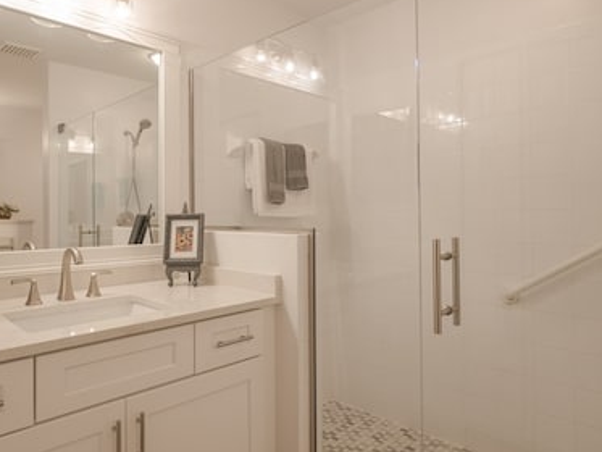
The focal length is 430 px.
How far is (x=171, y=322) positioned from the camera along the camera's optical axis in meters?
1.25

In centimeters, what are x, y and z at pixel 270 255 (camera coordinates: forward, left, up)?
(168, 13, -12)

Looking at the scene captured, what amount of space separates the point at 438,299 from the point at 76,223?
1457mm

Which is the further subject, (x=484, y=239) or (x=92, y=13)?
(x=484, y=239)

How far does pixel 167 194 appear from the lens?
1982mm

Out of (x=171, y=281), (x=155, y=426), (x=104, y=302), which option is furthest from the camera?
(x=171, y=281)

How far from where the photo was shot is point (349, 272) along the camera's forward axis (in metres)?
1.81

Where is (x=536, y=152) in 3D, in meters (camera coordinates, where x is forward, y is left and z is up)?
(1.91, -0.97, 0.31)

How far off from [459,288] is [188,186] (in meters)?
1.30

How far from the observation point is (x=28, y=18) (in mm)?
1544

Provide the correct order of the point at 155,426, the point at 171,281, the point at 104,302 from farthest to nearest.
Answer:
the point at 171,281, the point at 104,302, the point at 155,426

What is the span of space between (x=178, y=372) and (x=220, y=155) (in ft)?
3.44

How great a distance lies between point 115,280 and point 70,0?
116 centimetres

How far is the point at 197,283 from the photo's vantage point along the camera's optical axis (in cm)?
181

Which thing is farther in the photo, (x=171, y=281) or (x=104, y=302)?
(x=171, y=281)

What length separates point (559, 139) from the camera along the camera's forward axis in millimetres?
1866

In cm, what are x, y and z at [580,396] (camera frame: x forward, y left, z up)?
(187, -110, -68)

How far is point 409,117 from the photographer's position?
1778 millimetres

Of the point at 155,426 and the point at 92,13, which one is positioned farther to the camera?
the point at 92,13

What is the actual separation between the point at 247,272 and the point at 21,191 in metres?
0.92

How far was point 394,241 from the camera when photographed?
1765 millimetres

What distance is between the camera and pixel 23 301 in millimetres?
1440

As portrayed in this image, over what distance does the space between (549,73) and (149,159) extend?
1.75 m
